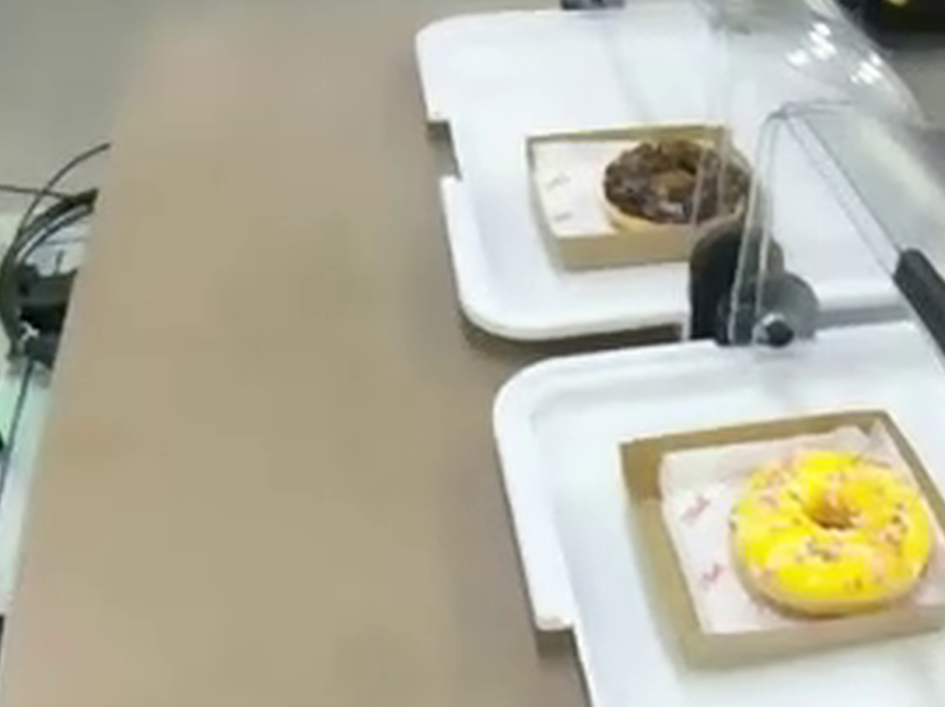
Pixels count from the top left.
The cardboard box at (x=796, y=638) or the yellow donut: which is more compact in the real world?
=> The yellow donut.
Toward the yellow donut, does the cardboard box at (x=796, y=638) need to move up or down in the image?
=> Up.
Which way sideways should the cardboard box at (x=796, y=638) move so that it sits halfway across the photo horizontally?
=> Left.
